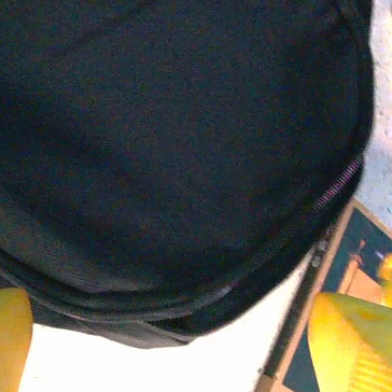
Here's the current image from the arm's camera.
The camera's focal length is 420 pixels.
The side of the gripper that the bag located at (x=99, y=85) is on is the left.
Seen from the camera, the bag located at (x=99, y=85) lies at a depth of 8 inches.
